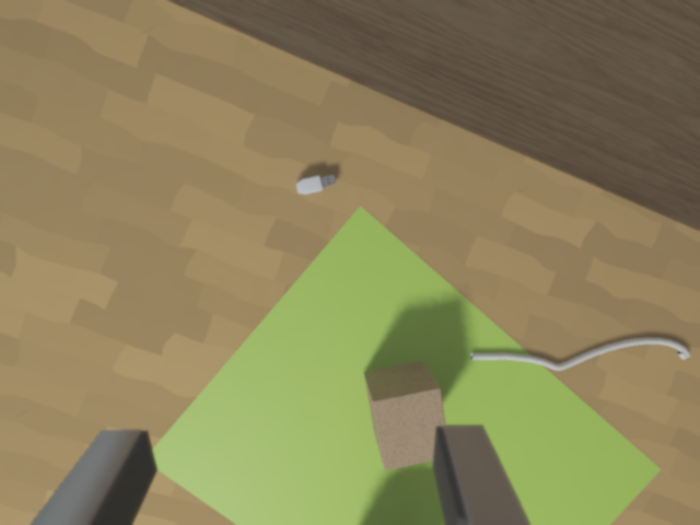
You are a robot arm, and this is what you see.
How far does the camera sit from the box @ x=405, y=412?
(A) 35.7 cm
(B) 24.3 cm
A
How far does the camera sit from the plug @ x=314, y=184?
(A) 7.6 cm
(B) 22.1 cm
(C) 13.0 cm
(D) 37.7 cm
D
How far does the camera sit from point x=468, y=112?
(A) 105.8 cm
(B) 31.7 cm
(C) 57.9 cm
A
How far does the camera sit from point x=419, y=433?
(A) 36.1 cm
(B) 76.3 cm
A
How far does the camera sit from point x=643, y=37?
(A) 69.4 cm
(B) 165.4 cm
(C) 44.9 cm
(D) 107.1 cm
D
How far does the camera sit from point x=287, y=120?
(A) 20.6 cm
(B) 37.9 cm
B
